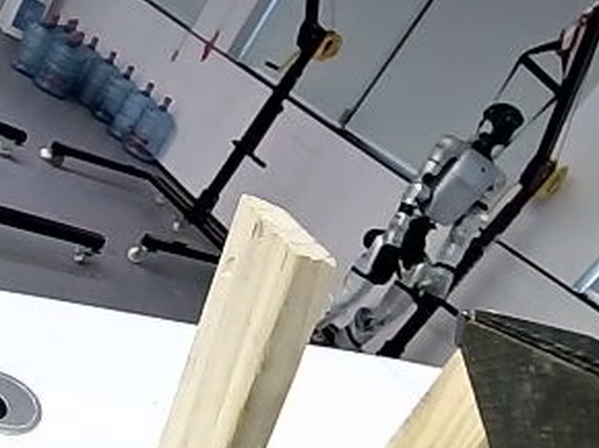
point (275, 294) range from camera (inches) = 6.1
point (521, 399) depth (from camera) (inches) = 3.4
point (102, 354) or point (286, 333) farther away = point (102, 354)
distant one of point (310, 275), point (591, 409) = point (310, 275)
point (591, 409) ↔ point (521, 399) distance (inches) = 0.5
